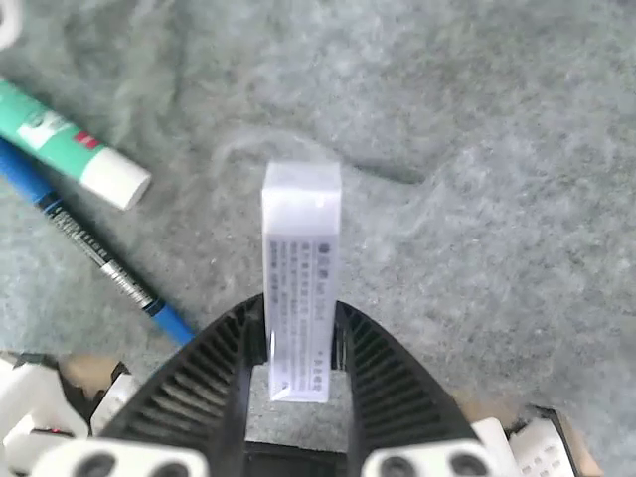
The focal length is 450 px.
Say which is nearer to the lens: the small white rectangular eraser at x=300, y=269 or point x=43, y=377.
The small white rectangular eraser at x=300, y=269 is nearer.
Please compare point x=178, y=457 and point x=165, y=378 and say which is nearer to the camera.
Point x=178, y=457 is nearer.
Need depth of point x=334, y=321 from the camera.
About 12.8 cm.
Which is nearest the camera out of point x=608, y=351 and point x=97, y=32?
Point x=97, y=32 is in front.
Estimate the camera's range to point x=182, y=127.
Roughly 20.1 cm.
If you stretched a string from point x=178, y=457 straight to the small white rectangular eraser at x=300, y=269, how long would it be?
Around 5.1 cm, point to point.
